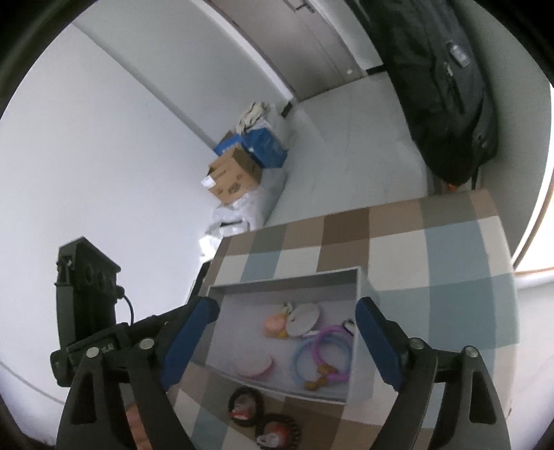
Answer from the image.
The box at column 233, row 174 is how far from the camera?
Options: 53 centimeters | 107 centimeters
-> 107 centimeters
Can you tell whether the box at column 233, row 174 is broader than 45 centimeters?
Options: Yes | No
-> No
